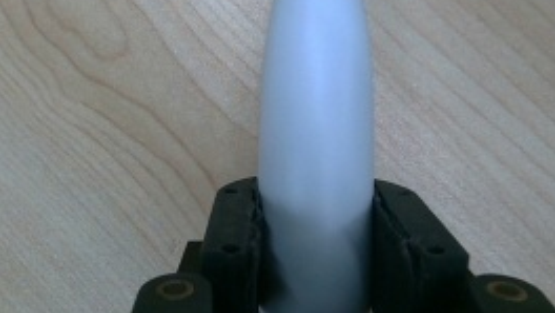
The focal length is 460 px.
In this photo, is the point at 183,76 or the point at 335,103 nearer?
the point at 335,103

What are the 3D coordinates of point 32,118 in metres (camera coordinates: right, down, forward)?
(-0.060, -0.009, 0.112)

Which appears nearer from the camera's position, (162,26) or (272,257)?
(272,257)

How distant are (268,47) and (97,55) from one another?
48 mm

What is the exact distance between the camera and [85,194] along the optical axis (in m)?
0.11

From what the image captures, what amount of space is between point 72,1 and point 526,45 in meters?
0.11

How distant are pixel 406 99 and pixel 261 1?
4.2 centimetres

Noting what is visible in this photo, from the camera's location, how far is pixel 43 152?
0.368 feet

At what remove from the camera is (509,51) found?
0.362 ft

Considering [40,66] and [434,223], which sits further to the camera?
[40,66]

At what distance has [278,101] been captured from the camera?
8.5 centimetres

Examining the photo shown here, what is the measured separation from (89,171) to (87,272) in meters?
0.03

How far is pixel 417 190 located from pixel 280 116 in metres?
0.04

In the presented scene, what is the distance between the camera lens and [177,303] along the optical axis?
0.07 meters

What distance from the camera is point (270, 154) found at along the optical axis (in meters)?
0.09

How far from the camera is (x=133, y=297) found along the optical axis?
111 mm

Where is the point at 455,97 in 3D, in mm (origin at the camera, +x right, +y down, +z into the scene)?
(42, -14, 110)

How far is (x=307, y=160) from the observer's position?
0.08 meters

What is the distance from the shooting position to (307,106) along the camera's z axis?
83mm

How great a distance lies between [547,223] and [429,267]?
5.9 cm

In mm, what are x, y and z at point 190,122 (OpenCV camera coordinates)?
(-21, -8, 112)
